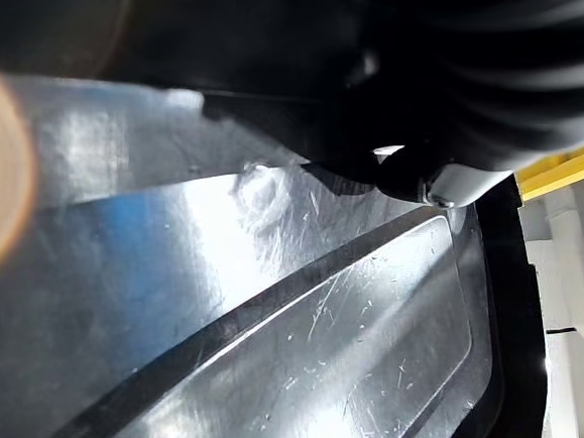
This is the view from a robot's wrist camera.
(1) Could you estimate how far point column 252, row 254 is from the camera? Tell me briefly.
Solution: Depth: 9.7 centimetres.
(2) Point column 479, row 138 vs point column 412, row 209: is the first one nearer the camera? Return a boolean.
Solution: true
(3) In terms of distance to the camera, which is greater: point column 350, row 321 or point column 148, row 115? Answer in a sentence.
Solution: Point column 350, row 321 is deeper.
(4) Give me the range from the camera to point column 45, row 297. Tell me briefly.
Solution: Depth: 6.5 centimetres.
(5) I want to know how far point column 331, row 233 is from the camera. Answer in a sentence.
Solution: It's about 11.8 centimetres away.
(6) dist point column 479, row 138 to point column 350, row 321? Tell me briefly.
Solution: 8.1 centimetres or so.
